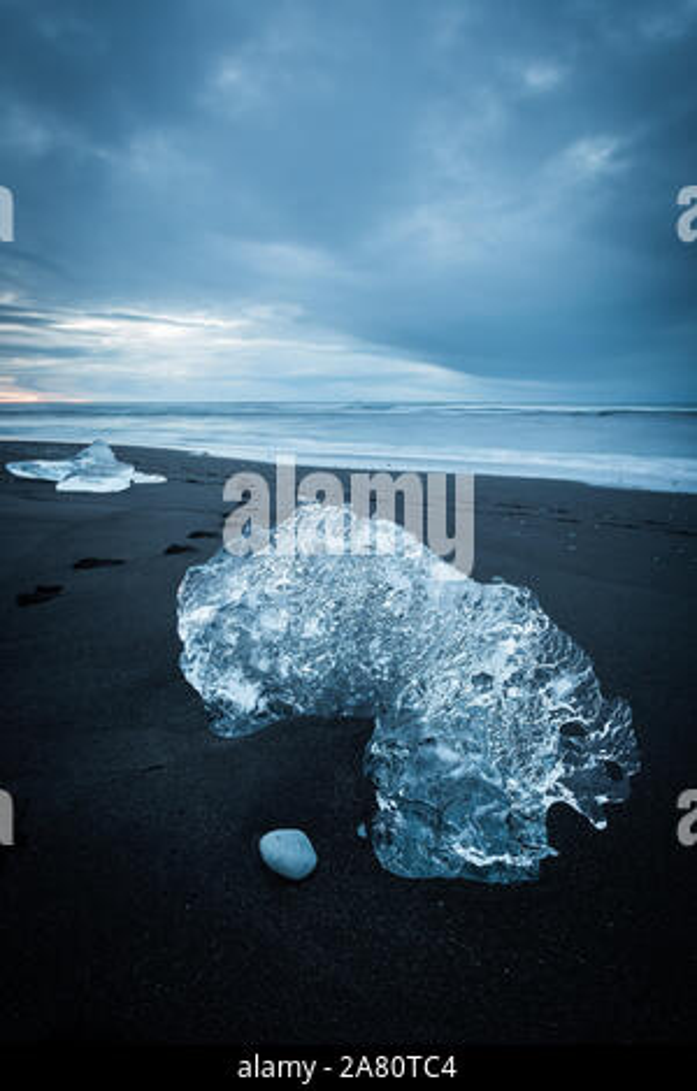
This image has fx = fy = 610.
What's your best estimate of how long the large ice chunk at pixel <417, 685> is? 680 mm
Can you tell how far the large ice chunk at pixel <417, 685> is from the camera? 837 mm
